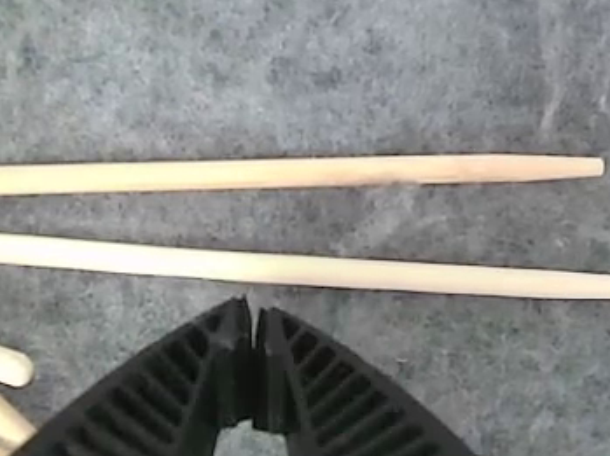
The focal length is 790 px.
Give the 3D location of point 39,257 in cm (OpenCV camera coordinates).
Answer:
(-5.0, 0.6, 14.8)

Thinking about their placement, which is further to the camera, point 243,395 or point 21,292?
point 21,292

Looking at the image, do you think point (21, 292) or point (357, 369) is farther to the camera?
point (21, 292)

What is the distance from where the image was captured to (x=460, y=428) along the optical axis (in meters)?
0.16

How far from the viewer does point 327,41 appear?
0.16 metres

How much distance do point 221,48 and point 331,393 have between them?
76mm

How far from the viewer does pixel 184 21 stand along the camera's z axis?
0.15 m

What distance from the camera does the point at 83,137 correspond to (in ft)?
0.50

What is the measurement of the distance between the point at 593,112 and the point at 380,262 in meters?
0.05

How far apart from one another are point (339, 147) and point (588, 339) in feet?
0.21

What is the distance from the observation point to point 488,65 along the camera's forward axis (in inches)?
6.21

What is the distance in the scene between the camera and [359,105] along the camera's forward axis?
15.6cm

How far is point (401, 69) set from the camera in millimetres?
157

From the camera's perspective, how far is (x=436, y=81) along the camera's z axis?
0.515ft

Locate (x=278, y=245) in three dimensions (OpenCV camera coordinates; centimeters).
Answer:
(-0.5, 0.3, 15.4)

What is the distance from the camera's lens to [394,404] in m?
0.10

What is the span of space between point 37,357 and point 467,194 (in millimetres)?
89

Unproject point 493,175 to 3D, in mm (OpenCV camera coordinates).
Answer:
(37, -10, 156)

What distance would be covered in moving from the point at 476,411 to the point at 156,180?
7.7cm
